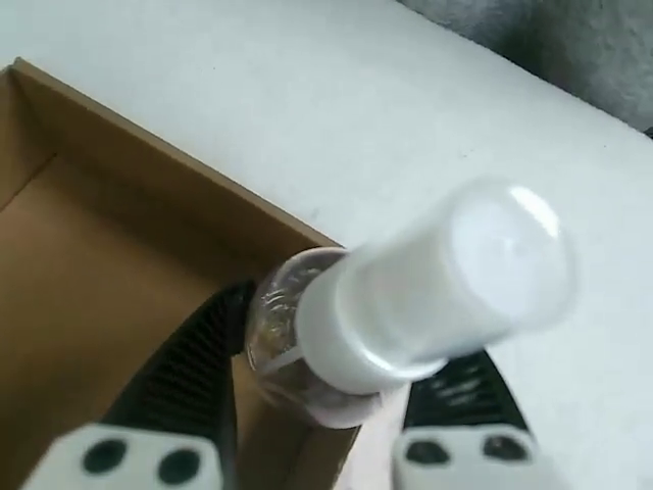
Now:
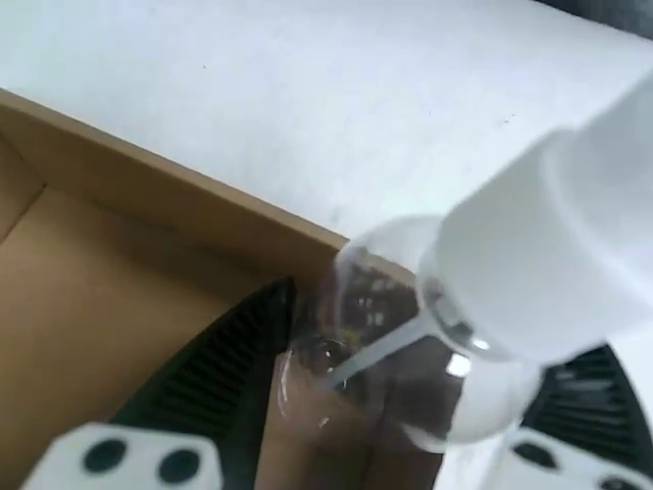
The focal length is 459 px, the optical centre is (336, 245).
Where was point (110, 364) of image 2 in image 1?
[99, 316]
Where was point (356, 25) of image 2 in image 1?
[349, 50]
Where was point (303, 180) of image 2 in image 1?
[286, 179]
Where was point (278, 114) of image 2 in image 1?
[271, 119]
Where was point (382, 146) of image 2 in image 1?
[358, 159]
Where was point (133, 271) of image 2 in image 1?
[127, 238]
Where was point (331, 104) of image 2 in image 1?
[318, 116]
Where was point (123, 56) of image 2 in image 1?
[138, 46]
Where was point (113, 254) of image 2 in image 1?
[111, 221]
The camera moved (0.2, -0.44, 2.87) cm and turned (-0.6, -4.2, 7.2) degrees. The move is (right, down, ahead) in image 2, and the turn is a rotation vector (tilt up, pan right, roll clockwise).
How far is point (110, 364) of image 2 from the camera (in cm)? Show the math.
In image 1: (99, 316)
Lens distortion: small
Without the rotation = (99, 316) rotated by (0.6, 4.2, -7.2) degrees = (150, 335)
Parallax in x = 150 - 110 = 40 px
Pixels from centre = 150 - 336 = -186 px
Depth = (focal length * move right - pixels from centre * move ahead) / parallax = (459 * 0.2 - (-186) * 2.87) / 40 = (91.8 - (-533.82)) / 40 = 625.62 / 40 = 15.6 cm
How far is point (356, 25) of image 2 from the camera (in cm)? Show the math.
In image 1: (349, 50)
Lens distortion: small
Without the rotation = (349, 50) rotated by (0.6, 4.2, -7.2) degrees = (358, 42)
Parallax in y = 42 - 25 = 17 px
Pixels from centre = 42 - 245 = -203 px
Depth = (focal length * move down - pixels from centre * move ahead) / parallax = (459 * (-0.44) - (-203) * 2.87) / 17 = (-201.96 - (-582.61)) / 17 = 380.65 / 17 = 22.4 cm
